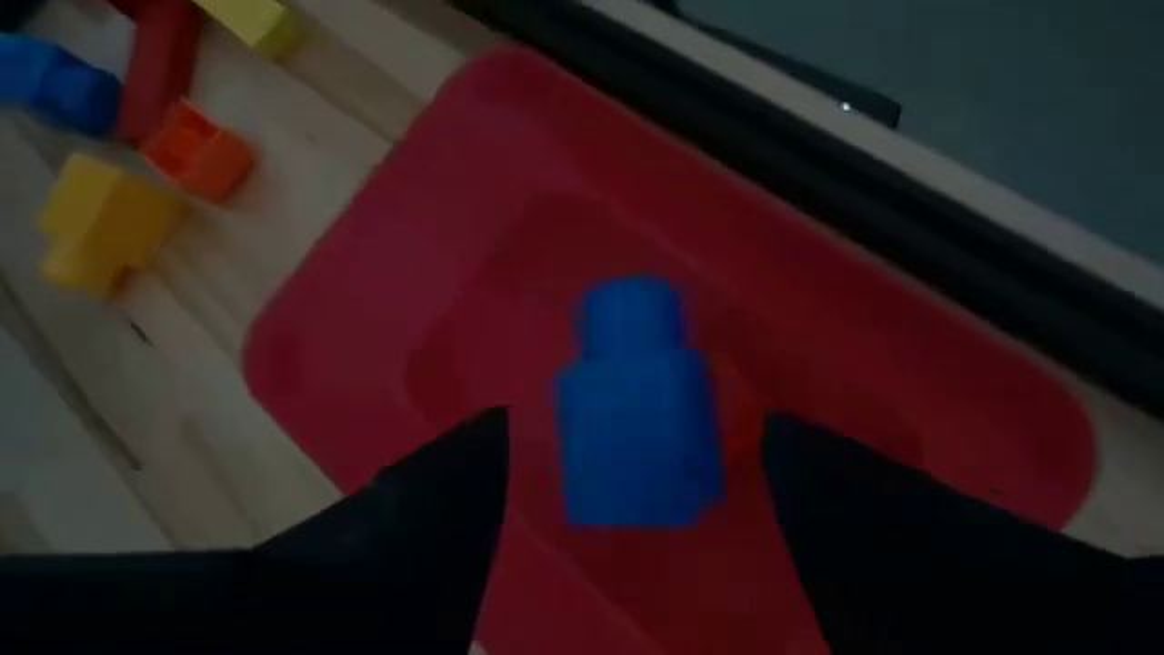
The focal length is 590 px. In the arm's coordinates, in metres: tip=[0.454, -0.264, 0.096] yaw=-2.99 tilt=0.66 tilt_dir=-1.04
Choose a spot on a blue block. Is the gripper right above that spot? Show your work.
Blue block: pixel (633, 404)
Going straight down, the gripper lands at: (662, 438)
Gap right in the picture ≈ -0.006 m
Gap up in the picture ≈ 0.008 m
Picture right, in the arm's axes = (cos(yaw), sin(yaw)) = (cos(-2.99), sin(-2.99)) = (-0.989, -0.151)
Picture up, in the arm's axes = (-sin(yaw), cos(yaw)) = (0.151, -0.989)
Move = gap right × picture right + gap up × picture up = -0.006 × (-0.989, -0.151) + 0.008 × (0.151, -0.989) = (0.007, -0.007) m
New position = tip + move = (0.454, -0.264) + (0.007, -0.007) = (0.461, -0.271) m
Length of the move = √(0.007² + (-0.007)²) = 0.010 m
Lined up (within 0.02 m)? 0.010 < 0.02, so yes
